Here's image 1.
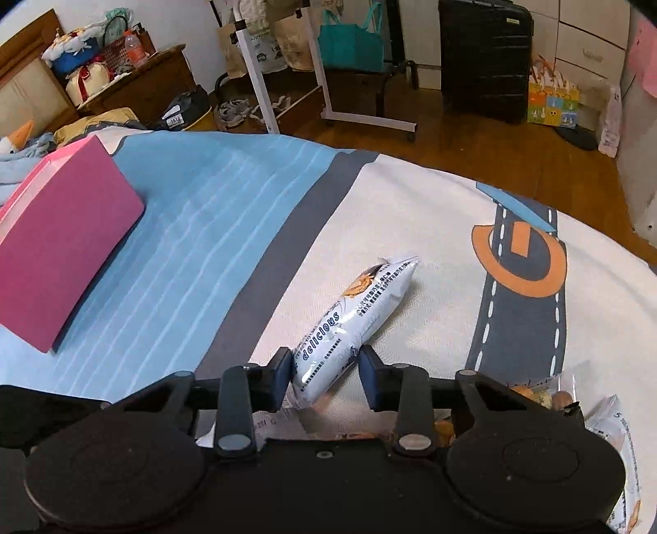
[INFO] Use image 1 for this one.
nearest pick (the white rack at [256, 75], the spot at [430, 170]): The spot at [430, 170]
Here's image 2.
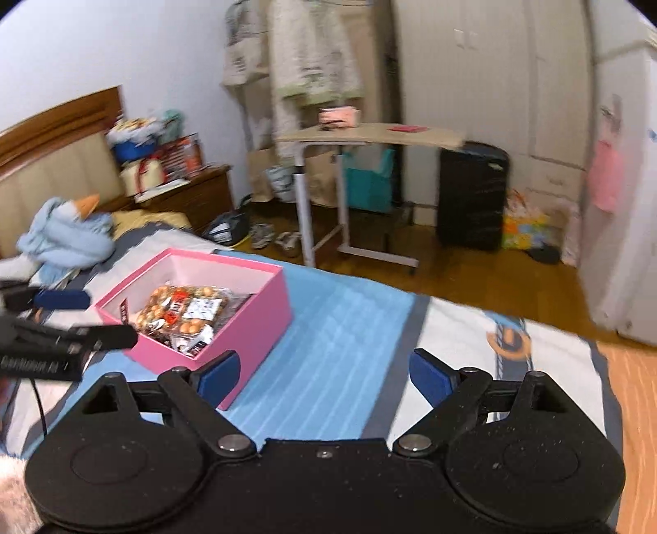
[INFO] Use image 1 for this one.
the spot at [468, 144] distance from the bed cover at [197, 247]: 104 cm
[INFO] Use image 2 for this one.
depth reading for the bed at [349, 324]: 49 cm
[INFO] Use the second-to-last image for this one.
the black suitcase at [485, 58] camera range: 77 cm
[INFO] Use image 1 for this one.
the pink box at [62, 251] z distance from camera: 21 cm
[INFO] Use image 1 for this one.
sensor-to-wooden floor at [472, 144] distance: 92 cm
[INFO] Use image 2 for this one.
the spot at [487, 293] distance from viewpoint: 119 cm
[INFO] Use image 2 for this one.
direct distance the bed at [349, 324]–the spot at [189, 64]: 169 cm
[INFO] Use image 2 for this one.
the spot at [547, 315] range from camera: 103 cm
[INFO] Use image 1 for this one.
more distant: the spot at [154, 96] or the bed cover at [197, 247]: The spot at [154, 96]
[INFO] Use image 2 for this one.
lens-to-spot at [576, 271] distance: 123 cm
